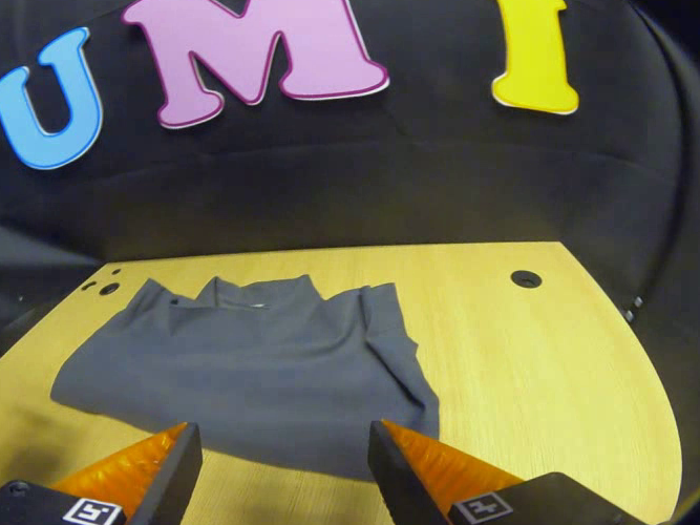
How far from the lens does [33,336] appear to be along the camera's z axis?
0.447 meters

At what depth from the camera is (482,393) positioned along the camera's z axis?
0.335 meters

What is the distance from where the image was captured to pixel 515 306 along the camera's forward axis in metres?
0.467

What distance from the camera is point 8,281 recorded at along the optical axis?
21.56 inches

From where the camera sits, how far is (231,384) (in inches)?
13.87

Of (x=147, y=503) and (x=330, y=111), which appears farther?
(x=330, y=111)

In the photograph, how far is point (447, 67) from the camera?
0.396m

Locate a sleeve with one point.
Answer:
[394,353]

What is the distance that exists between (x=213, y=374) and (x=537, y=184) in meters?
0.623

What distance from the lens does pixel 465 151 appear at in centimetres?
49.5

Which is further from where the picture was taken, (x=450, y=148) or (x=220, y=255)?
(x=220, y=255)

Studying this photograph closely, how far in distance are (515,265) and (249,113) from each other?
0.523 m

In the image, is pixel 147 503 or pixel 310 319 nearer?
pixel 147 503

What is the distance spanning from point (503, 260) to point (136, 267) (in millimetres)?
772

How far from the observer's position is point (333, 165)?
519mm

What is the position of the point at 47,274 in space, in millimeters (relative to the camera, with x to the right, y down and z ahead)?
(-778, 19, 617)

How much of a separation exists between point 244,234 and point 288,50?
39.1 centimetres

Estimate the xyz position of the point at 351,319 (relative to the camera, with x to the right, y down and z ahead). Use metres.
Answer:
(0.003, 0.087, 0.450)
